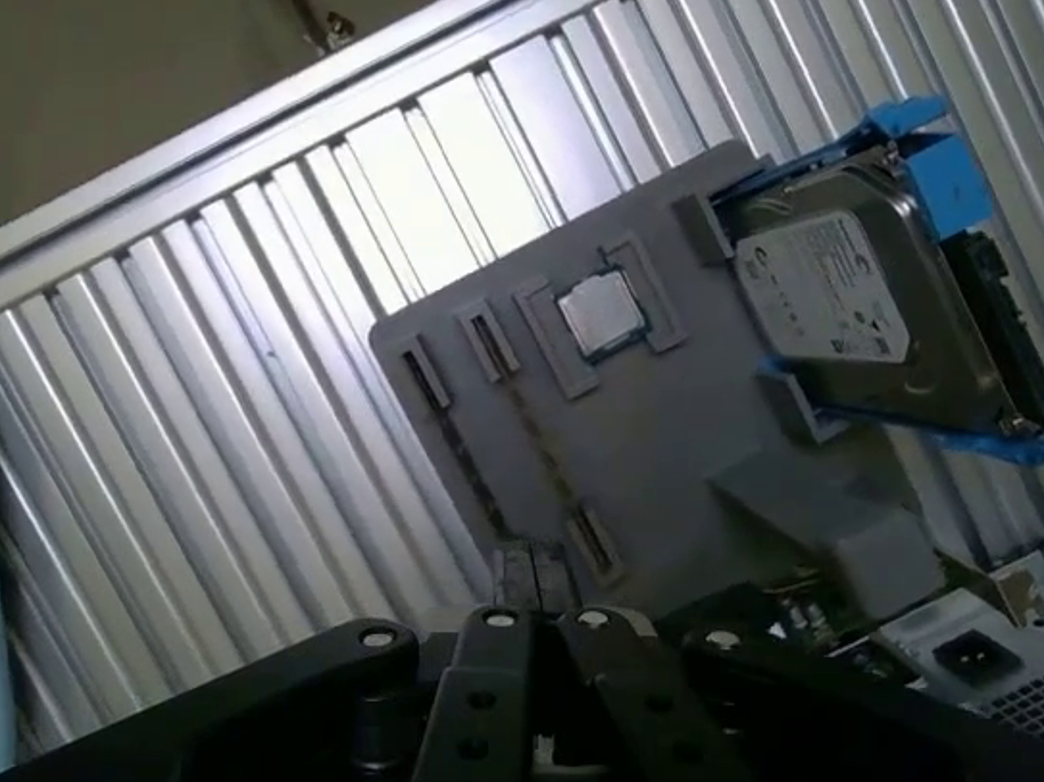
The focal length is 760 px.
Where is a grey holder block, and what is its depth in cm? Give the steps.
Location: (804, 425)
Edges: (758, 379), (831, 439)
Span in the image = √((831 − 758)² + (439 − 379)²) = 94 px
Actual span ≈ 4.5 cm
Distance from the camera = focal length × actual span ÷ span in the image = 760 × 4.5 ÷ 94 = 36.4 cm
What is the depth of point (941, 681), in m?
0.346
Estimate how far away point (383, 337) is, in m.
0.365
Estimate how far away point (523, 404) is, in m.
0.367
